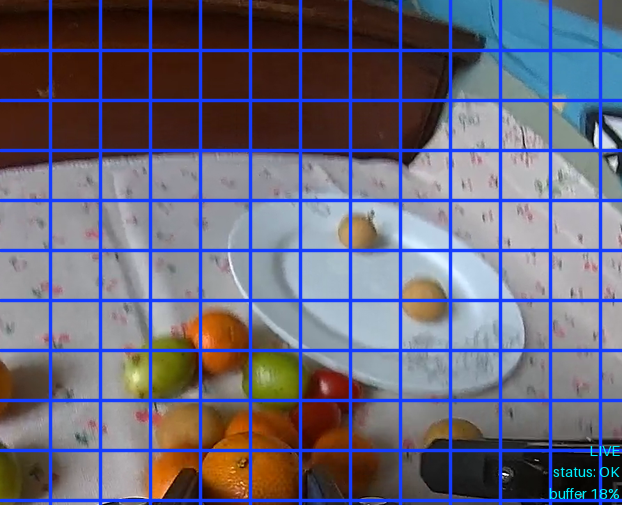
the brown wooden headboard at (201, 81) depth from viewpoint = 40.7 centimetres
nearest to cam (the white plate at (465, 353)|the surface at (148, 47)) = the white plate at (465, 353)
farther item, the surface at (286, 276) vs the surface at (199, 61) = the surface at (199, 61)
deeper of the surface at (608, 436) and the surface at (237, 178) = the surface at (237, 178)
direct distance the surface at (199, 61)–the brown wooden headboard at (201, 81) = 1.8 centimetres
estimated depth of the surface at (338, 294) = 32.4 centimetres
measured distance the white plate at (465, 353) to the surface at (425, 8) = 43.3 centimetres
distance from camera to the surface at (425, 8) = 55.3 centimetres
